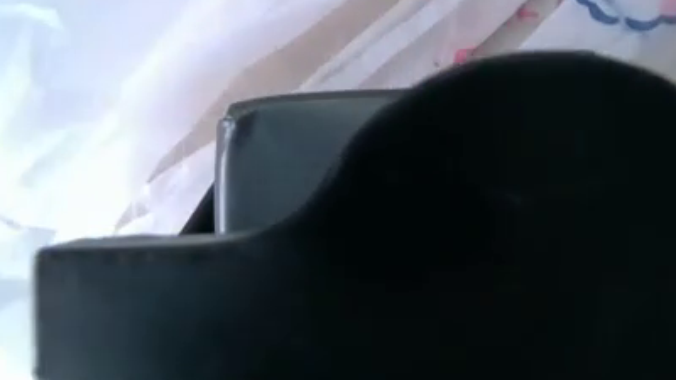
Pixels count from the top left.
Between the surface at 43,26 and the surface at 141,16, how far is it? The 3D distance between the surface at 141,16 and the surface at 43,26 comes to 1.1 in.
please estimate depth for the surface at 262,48 The z-distance from the camera to the surface at 262,48 is 8.5 in.
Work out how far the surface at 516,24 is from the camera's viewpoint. In this image, the depth of the surface at 516,24 is roughly 8.1 in.
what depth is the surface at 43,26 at The distance from the camera to the surface at 43,26 is 6.8 in.
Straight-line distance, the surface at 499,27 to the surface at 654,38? The segment joining the surface at 499,27 and the surface at 654,38 has a length of 2.2 in.
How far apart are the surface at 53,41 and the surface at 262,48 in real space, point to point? The surface at 262,48 lies at a distance from the surface at 53,41 of about 2.8 in.
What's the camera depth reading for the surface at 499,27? The depth of the surface at 499,27 is 8.2 in.
